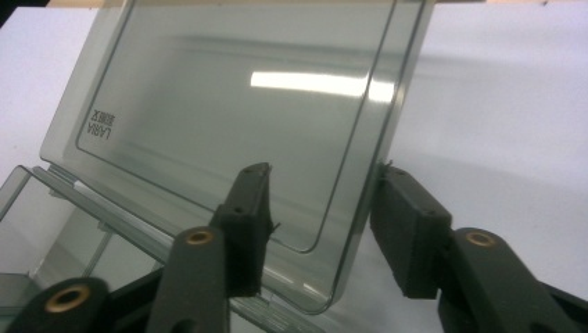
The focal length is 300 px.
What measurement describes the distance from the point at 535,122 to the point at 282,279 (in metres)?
0.118

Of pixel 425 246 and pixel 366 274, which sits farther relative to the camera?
pixel 366 274

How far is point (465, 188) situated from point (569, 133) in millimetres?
42

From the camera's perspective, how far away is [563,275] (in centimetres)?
9.9

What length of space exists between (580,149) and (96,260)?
239mm

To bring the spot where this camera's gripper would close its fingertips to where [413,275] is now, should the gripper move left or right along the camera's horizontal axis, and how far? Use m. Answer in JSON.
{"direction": "right", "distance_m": 0.020}

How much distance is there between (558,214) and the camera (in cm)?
10.5

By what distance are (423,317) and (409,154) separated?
0.214 ft

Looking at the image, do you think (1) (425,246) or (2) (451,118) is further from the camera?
(2) (451,118)

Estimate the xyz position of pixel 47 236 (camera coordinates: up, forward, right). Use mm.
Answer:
(-47, 204, -167)

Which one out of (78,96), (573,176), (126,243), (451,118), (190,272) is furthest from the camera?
(78,96)

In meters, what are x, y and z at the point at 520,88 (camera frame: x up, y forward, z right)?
(0.034, 0.126, 0.096)

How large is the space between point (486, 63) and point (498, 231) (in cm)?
7.7

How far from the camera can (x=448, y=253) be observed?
0.219ft

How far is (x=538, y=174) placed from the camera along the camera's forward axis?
0.112 meters

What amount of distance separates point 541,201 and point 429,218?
72 millimetres

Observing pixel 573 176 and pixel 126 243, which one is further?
pixel 126 243

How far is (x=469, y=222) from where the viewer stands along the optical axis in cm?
11.5

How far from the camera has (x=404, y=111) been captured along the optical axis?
0.142 m

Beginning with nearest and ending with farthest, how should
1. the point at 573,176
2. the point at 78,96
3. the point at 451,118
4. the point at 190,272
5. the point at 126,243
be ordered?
the point at 190,272
the point at 573,176
the point at 451,118
the point at 126,243
the point at 78,96

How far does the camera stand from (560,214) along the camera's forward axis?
0.105 meters

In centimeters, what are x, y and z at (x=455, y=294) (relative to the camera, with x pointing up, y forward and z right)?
(-2.7, 6.3, 3.4)

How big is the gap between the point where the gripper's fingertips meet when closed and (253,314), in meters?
0.058

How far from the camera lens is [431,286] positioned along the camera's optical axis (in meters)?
0.072

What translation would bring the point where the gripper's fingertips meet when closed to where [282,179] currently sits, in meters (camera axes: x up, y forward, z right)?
(0.002, 0.032, -0.014)

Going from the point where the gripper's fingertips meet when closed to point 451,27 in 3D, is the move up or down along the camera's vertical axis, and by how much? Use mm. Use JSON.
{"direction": "up", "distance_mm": 78}

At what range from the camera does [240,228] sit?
0.071 metres
